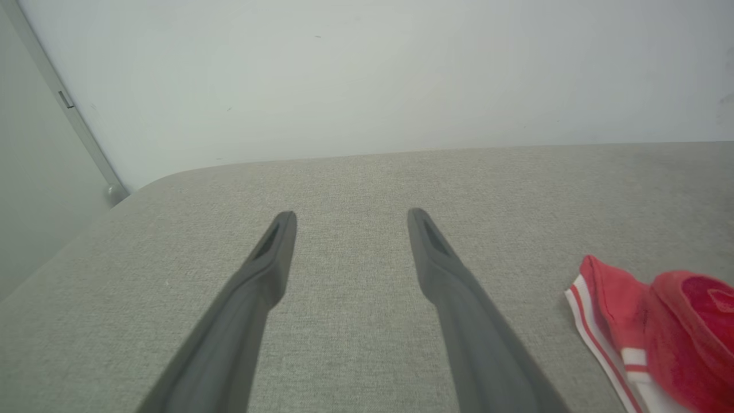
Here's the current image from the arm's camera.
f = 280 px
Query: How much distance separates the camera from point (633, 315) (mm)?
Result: It's 151 mm away.
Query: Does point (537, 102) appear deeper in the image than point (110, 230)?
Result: Yep.
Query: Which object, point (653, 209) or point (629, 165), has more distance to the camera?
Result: Point (629, 165) is further.
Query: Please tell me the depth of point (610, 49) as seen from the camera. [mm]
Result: The camera is 503 mm from point (610, 49).
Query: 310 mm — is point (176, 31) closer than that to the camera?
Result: Nope.
